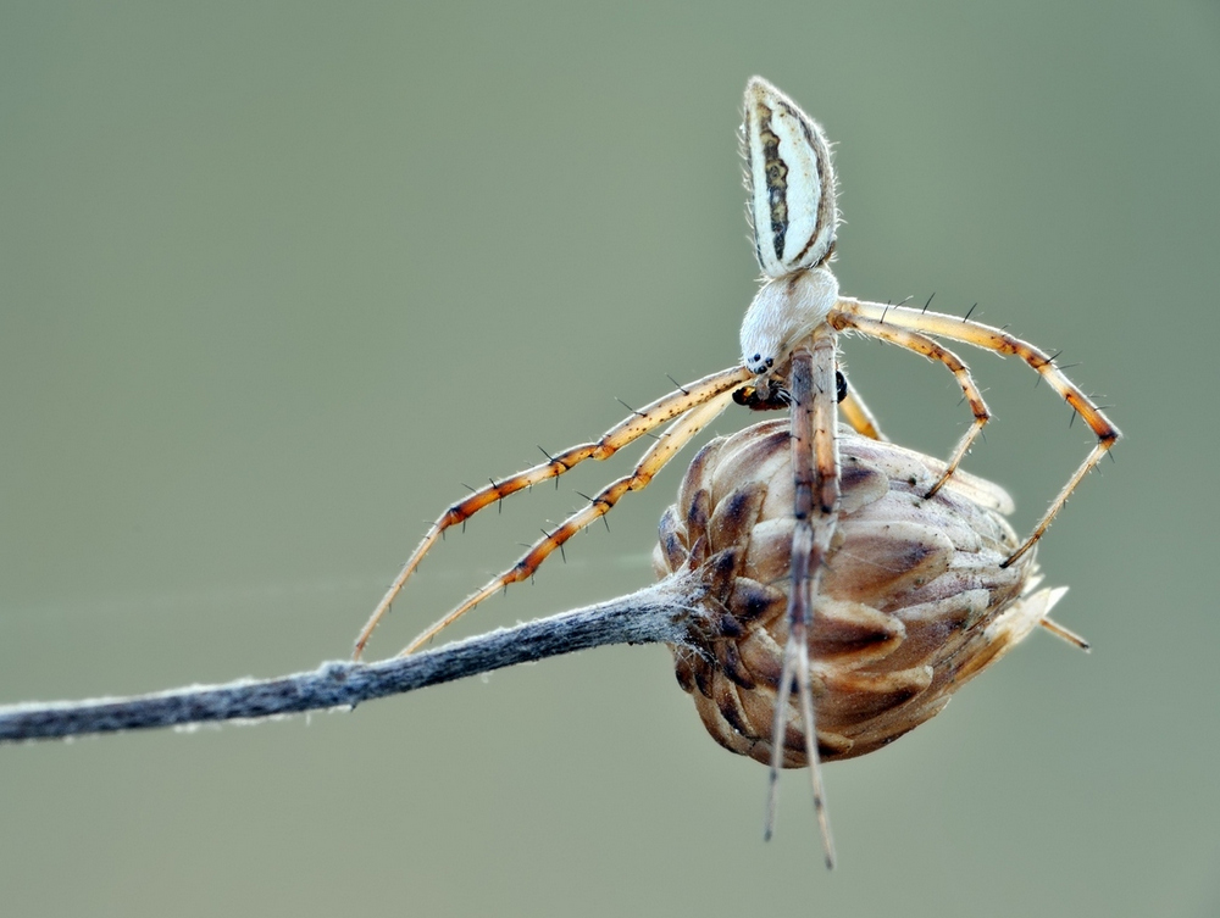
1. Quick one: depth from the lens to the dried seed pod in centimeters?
4.2 centimetres
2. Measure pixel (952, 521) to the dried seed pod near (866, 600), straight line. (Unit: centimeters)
0.3 centimetres
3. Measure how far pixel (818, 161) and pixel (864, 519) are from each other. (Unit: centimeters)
1.1 centimetres
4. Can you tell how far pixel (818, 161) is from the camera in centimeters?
4.7 centimetres
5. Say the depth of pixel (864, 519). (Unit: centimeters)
4.2 centimetres
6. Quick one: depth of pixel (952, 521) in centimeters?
4.3 centimetres
